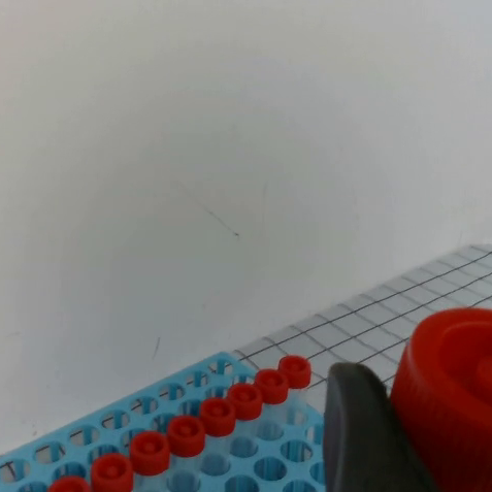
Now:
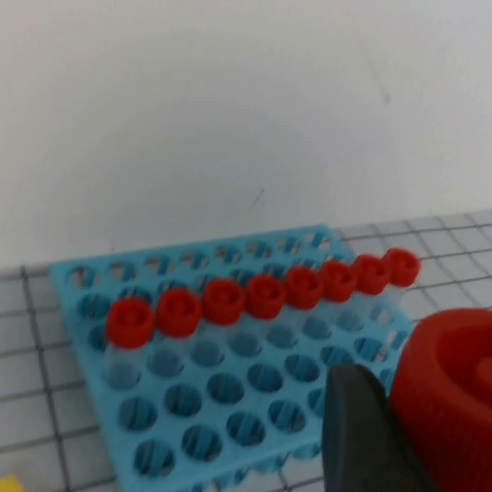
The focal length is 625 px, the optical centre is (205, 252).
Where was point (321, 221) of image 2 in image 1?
[220, 349]
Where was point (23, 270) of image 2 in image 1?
out of view
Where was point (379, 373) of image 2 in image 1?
[307, 472]
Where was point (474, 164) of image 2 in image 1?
[332, 261]
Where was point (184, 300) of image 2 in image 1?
[114, 462]
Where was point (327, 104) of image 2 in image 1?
[194, 248]
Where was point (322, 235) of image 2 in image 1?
[223, 361]
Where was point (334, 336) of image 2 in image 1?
[261, 449]
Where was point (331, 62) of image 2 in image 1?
[186, 214]
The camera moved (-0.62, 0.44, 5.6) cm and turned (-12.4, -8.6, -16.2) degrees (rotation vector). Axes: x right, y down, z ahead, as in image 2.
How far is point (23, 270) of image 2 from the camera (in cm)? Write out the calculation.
In image 1: out of view, so can't triangulate
Depth ≈ 60.1 cm
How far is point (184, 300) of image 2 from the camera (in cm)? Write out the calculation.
In image 1: (114, 462)
Lens distortion: small
With the camera's turn undone = (114, 462) rotated by (12.4, 8.6, 16.2) degrees = (176, 301)
Disparity in x = 176 - 184 = -8 px, too small to triangulate
Depth ≈ 42.8 cm
